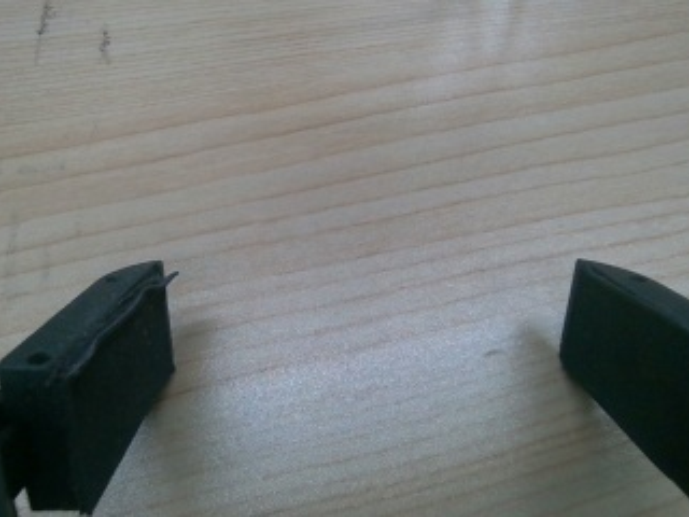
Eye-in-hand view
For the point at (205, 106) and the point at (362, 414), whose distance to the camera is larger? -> The point at (205, 106) lies farther out.
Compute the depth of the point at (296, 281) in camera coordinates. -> Roughly 11.0 cm.
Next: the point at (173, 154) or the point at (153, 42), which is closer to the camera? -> The point at (173, 154) sits closer.
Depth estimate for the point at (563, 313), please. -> Maybe 11.0 cm.
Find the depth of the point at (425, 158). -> That's 12.9 cm.
